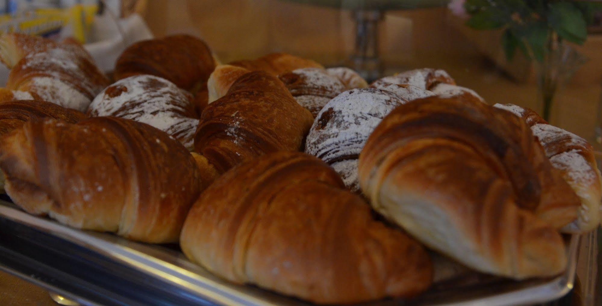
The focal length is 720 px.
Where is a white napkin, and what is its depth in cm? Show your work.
Location: (115, 38)
Edges: (91, 54), (142, 19)
Apparent span = √((142 − 91)² + (54 − 19)²) = 62 px
Actual span ≈ 7.2 cm
Depth = focal length × actual span / apparent span = 720 × 7.2 / 62 = 83.6 cm
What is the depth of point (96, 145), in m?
0.419
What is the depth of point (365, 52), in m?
0.883
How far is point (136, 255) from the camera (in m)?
0.409
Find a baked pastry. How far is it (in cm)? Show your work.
Location: (469, 185)
Edges: (375, 129), (565, 250)
Apparent span = √((565 − 375)² + (250 − 129)²) = 225 px
Actual span ≈ 12.2 cm
Depth = focal length × actual span / apparent span = 720 × 12.2 / 225 = 39.0 cm
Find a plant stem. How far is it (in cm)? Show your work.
Location: (549, 77)
Edges: (546, 120), (552, 35)
Apparent span = √((552 − 546)² + (120 − 35)²) = 85 px
Actual span ≈ 8.1 cm
Depth = focal length × actual span / apparent span = 720 × 8.1 / 85 = 68.6 cm
